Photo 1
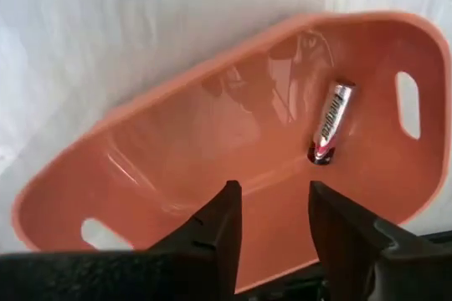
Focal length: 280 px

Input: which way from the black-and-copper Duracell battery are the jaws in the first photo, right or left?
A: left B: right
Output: A
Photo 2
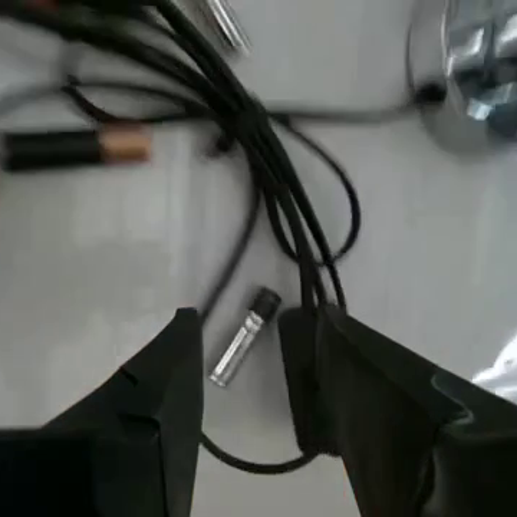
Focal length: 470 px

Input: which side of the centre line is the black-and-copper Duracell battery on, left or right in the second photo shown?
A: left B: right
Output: A
